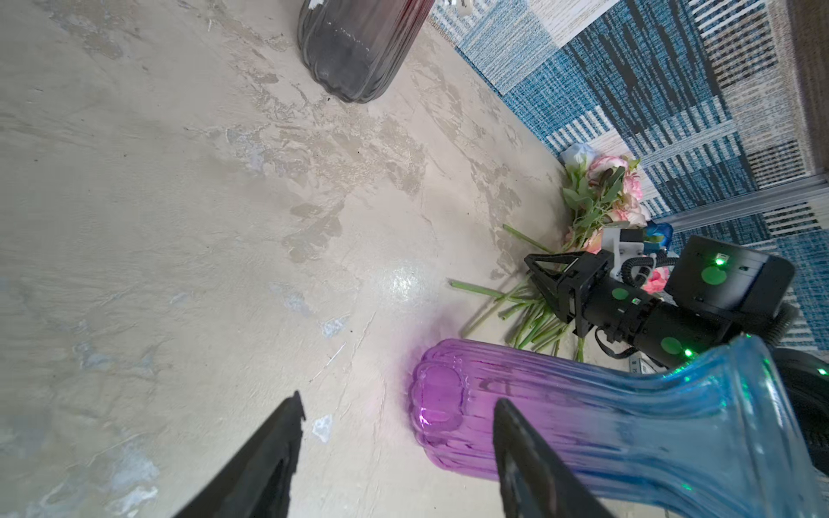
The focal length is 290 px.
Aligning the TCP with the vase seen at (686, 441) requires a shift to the right.
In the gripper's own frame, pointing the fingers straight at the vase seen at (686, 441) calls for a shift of 12.7 centimeters to the right and 3.8 centimeters down.
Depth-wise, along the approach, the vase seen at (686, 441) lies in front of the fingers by 1.5 centimeters.
